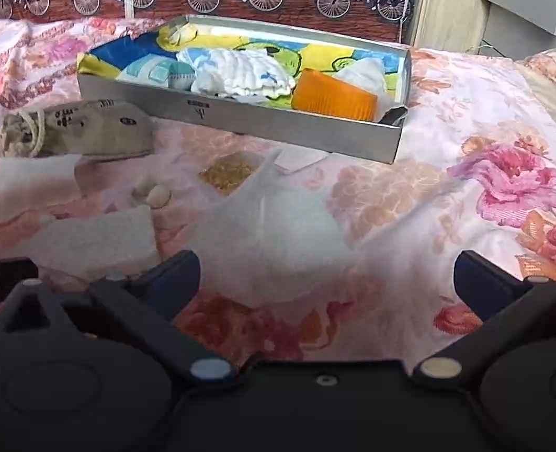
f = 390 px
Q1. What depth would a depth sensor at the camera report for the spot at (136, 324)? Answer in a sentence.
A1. Judging by eye, the spot at (136, 324) is 7.5 cm from the camera.

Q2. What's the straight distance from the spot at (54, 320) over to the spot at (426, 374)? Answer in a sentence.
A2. The real-world distance between the spot at (54, 320) and the spot at (426, 374) is approximately 7.4 cm.

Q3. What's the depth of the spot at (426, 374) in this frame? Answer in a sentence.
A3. From the viewpoint of this photo, the spot at (426, 374) is 5.7 cm away.

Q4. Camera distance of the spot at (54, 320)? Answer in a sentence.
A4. The camera depth at the spot at (54, 320) is 7.3 cm.

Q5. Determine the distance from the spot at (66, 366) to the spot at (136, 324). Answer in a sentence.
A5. The direct distance between the spot at (66, 366) and the spot at (136, 324) works out to 1.9 cm.

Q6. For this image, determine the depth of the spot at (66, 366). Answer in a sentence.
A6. The distance between the lens and the spot at (66, 366) is 5.8 cm.

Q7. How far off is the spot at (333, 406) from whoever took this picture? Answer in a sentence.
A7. The z-distance from the camera to the spot at (333, 406) is 5.4 cm.

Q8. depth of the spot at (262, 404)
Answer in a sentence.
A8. The spot at (262, 404) is at a depth of 5.5 cm.

